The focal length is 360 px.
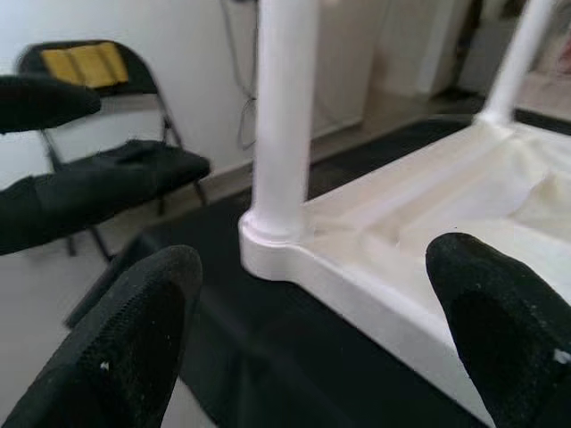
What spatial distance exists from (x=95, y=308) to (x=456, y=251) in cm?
8.0

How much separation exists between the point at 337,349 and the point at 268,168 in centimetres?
12.3

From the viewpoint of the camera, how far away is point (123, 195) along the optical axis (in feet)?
0.522

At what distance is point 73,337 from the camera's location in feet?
0.206

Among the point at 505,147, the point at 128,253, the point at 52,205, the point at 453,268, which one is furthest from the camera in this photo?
the point at 505,147

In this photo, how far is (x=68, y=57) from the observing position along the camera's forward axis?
1.089m

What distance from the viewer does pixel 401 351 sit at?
217 mm

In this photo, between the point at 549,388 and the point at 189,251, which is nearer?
the point at 549,388

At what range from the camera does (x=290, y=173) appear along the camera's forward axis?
0.782ft

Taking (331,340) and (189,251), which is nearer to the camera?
(189,251)

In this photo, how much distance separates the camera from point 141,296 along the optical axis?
70 millimetres

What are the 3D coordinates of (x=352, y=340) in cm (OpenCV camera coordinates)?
(4.3, 8.4, 23.4)

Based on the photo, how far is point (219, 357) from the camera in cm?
22.1

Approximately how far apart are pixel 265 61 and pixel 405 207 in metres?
0.187

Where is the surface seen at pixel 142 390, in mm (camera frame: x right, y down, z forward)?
(-27, 34, 67)

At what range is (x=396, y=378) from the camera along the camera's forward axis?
212 mm

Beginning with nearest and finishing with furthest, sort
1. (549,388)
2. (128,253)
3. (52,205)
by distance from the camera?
1. (549,388)
2. (52,205)
3. (128,253)

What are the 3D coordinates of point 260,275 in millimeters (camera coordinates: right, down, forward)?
(-19, 50, 273)

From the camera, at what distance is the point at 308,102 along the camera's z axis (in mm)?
217

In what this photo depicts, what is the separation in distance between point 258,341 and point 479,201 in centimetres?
26.0

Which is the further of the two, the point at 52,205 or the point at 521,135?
the point at 521,135

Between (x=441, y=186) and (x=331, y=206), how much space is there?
138 mm

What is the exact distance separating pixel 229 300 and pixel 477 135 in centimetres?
41.5
